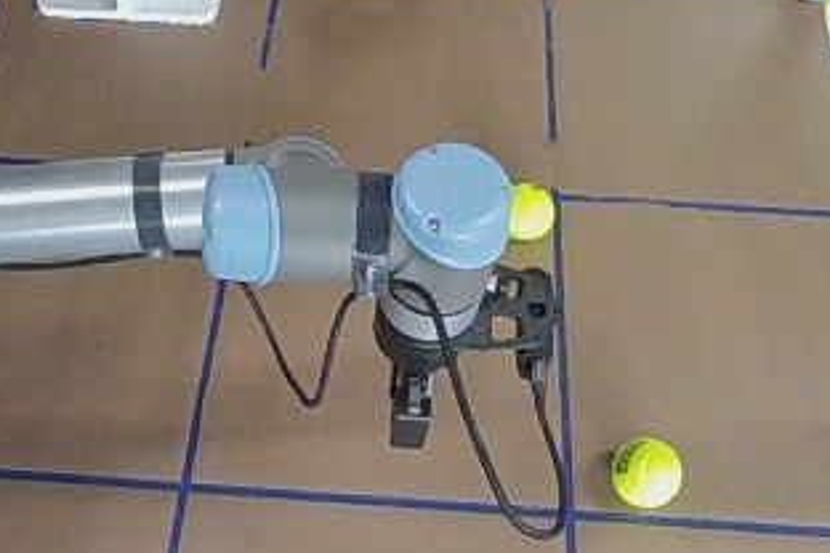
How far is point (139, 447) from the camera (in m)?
1.045
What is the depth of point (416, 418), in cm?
75.8
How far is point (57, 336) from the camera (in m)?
1.122
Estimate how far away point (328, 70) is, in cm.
135.5
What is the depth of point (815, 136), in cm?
129.1
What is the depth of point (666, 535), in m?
0.993
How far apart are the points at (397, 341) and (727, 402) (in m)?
0.518
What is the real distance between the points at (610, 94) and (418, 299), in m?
0.770
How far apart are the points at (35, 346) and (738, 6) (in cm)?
107.2
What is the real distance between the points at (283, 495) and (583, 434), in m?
0.326
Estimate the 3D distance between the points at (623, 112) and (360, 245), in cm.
79.8
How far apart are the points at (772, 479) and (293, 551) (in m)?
0.503
